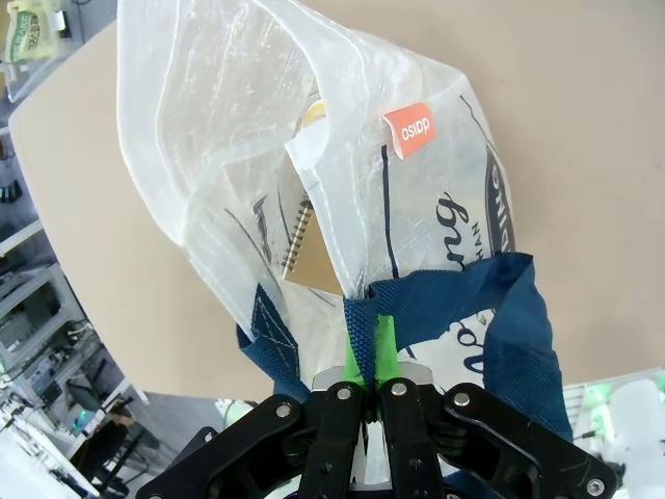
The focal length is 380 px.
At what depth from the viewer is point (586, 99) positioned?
0.934 feet

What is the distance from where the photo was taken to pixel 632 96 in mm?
266

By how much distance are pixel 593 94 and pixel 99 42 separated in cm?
57.4

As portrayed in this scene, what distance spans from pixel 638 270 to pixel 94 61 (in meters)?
0.730

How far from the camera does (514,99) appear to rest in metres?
0.306

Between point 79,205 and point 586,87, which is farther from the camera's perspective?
point 79,205

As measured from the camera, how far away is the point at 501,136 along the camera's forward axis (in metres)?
0.325

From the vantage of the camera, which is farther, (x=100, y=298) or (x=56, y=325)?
(x=56, y=325)

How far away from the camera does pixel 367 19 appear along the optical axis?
0.305 metres

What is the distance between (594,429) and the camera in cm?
59.2

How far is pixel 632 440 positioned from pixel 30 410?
2.676 metres

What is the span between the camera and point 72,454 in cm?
174.6

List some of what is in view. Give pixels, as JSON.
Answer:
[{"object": "navy strap handle", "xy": [457, 301]}, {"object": "tan spiral-bound notebook", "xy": [313, 251]}]

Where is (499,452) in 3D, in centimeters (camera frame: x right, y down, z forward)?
(4.5, 5.3, 8.6)

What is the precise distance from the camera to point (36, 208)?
0.518 metres

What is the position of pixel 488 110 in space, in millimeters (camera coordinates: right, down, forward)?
(146, -137, 317)

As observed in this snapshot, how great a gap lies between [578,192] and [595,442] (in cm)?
64.6
